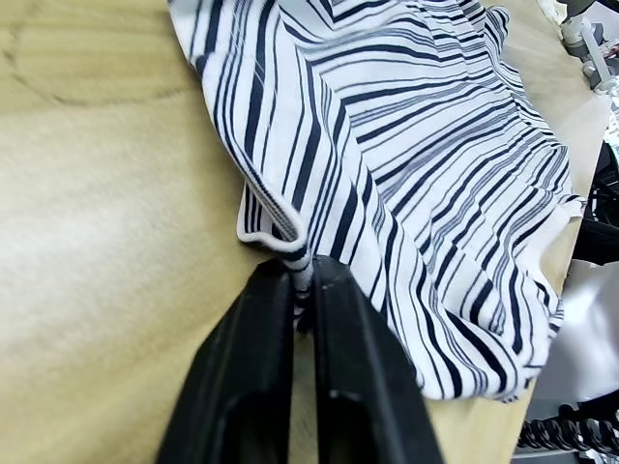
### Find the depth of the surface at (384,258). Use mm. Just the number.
118

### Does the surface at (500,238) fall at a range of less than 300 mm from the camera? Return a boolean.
true

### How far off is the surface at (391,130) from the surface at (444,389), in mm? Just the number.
127

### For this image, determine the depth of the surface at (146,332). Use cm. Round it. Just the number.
8

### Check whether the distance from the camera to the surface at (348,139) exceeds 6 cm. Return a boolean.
true

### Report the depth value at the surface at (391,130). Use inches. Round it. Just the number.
6

